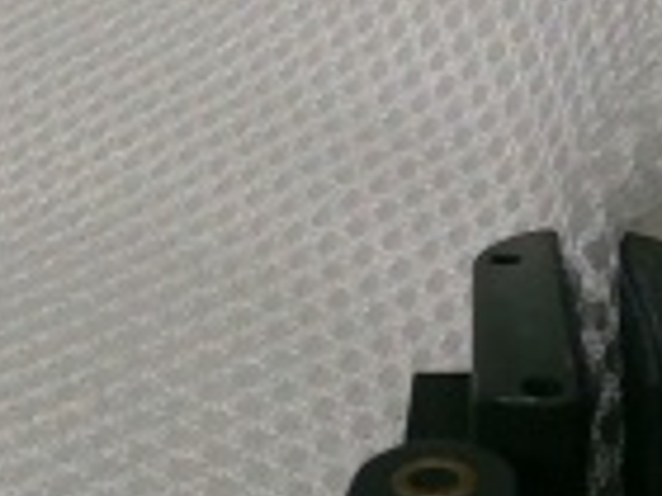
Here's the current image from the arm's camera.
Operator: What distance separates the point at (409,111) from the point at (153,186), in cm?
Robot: Approx. 3.5 cm.
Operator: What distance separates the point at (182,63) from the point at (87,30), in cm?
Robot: Approx. 2.0 cm.
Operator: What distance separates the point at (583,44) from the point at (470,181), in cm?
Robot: Approx. 2.1 cm.
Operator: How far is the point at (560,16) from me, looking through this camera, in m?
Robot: Approx. 0.125 m.
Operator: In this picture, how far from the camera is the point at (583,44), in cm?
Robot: Approx. 12.0 cm.
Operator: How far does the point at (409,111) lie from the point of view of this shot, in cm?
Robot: Approx. 13.1 cm.
